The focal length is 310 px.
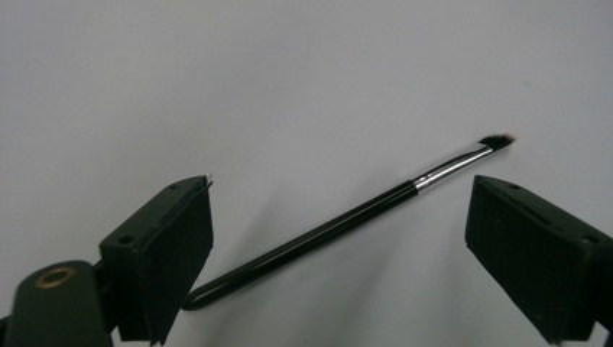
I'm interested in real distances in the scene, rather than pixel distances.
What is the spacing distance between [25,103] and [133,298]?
0.150 m

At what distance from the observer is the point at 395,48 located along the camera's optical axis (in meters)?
0.169

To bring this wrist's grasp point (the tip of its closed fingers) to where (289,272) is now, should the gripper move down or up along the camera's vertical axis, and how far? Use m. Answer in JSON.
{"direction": "down", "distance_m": 0.032}

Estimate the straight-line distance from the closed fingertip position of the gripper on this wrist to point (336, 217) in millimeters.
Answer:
23

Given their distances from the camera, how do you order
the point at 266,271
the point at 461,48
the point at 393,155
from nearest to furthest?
the point at 266,271 → the point at 393,155 → the point at 461,48

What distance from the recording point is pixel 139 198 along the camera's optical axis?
13.5 centimetres

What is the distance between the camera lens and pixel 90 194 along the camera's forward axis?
0.444 feet

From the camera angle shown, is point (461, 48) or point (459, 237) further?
point (461, 48)

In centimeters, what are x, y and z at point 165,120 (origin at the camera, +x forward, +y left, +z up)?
(15.0, 6.8, 2.5)

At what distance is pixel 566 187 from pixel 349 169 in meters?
0.099

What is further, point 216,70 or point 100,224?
point 216,70

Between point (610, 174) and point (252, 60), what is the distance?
18.0 cm

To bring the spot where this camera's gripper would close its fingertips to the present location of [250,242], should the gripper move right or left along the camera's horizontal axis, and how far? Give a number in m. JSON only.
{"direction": "left", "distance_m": 0.032}

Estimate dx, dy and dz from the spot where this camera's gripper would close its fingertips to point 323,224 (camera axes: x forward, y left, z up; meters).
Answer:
(0.018, 0.003, -0.014)

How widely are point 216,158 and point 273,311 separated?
2.77 inches

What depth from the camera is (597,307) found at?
0.205ft

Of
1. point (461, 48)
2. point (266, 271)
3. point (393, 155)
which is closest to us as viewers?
point (266, 271)

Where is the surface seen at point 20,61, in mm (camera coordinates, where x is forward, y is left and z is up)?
(163, 149, 59)

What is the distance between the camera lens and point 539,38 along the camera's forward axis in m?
0.173

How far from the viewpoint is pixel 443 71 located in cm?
16.4

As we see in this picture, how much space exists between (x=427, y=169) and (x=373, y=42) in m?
0.077

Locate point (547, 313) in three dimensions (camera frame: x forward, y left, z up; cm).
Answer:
(6.9, -5.3, -3.1)

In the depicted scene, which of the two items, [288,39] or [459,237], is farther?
[288,39]

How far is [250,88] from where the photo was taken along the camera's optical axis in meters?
0.158

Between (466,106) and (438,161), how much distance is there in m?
0.035

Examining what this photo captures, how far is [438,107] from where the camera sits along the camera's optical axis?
0.155 m

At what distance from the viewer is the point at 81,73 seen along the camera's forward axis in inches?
6.31
